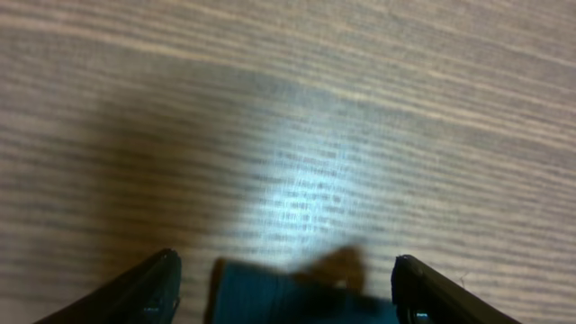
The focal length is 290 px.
Q: Find the depth of the surface at (x=368, y=42).
A: The camera is 123 mm from the surface at (x=368, y=42).
Q: The surface at (x=175, y=219) and the surface at (x=445, y=274): distance?
A: Best guess: 110 mm.
Q: What distance separates the surface at (x=175, y=219) from the camera?
A: Close to 101 mm.
Q: distance the surface at (x=361, y=96) and the surface at (x=76, y=23)
A: Somewhere around 107 mm.
Q: distance camera the surface at (x=76, y=23)
A: That's 100 mm.
Q: What depth does the camera see the surface at (x=361, y=96) at?
A: It's roughly 120 mm from the lens.
